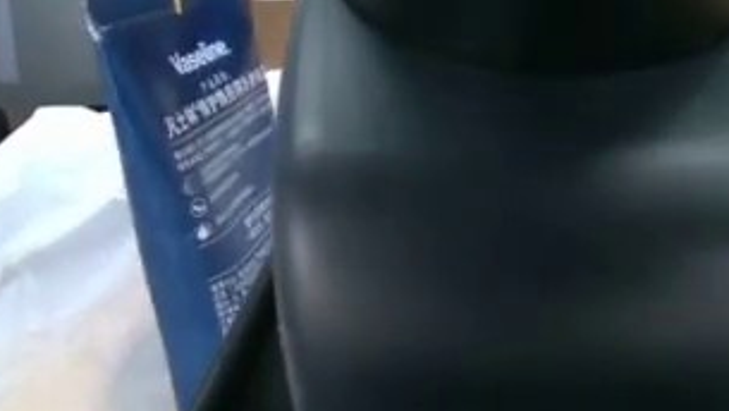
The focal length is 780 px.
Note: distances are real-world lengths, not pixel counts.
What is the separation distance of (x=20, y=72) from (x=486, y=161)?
54.3 cm

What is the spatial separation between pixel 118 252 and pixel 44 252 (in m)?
0.029

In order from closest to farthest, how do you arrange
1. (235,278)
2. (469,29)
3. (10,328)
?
(469,29), (235,278), (10,328)

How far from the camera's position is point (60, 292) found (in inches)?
12.14

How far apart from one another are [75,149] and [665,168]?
10.15 inches

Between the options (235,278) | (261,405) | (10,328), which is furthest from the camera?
(10,328)

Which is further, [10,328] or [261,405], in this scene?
[10,328]

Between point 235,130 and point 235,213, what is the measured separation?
26mm

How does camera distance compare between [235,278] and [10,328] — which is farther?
[10,328]

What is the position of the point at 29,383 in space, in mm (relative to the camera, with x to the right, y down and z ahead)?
(-126, 68, 303)

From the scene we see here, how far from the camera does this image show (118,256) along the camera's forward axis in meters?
0.319

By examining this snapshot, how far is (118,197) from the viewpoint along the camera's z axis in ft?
0.996

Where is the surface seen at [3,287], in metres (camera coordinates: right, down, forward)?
(-0.127, 0.030, 0.285)

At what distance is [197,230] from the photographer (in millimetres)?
211

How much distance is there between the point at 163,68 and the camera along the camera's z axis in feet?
0.682

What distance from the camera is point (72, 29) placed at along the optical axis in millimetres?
517

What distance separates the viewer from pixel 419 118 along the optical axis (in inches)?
2.02

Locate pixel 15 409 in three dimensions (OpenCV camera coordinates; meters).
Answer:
(-0.130, 0.077, 0.300)

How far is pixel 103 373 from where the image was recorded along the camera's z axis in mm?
324

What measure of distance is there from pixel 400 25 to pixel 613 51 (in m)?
0.014

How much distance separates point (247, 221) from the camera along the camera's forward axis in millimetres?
233
